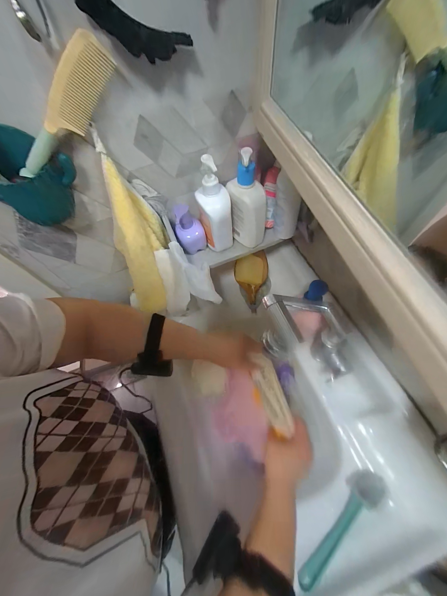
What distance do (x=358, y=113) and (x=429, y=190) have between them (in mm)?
320

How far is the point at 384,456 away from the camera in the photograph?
1.429ft

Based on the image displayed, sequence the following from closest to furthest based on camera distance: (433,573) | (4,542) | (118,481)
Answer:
(4,542)
(118,481)
(433,573)

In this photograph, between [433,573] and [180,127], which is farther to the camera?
[433,573]

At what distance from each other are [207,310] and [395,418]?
0.478 m

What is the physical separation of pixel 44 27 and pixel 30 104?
0.259 ft

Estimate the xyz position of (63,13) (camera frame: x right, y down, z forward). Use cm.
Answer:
(-16.8, -29.9, 24.3)

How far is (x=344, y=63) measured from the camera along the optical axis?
34.5 centimetres

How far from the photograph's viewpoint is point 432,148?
19.32 inches

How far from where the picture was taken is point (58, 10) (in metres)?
0.241

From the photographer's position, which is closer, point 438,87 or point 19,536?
point 19,536

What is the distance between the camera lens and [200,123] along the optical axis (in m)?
0.377

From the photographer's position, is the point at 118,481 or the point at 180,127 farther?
the point at 180,127

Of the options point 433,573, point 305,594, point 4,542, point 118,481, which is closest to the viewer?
point 4,542

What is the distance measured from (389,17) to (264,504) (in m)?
0.672

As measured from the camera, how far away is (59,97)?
0.938ft

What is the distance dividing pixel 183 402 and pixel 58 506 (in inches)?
17.66

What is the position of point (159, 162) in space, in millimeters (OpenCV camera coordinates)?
(-112, -238, 405)

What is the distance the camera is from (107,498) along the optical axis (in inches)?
8.81

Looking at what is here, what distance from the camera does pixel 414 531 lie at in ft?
1.250

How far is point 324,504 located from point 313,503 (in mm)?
19

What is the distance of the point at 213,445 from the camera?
55.9cm

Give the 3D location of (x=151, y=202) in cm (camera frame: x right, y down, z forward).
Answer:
(-14.2, -18.9, 45.8)
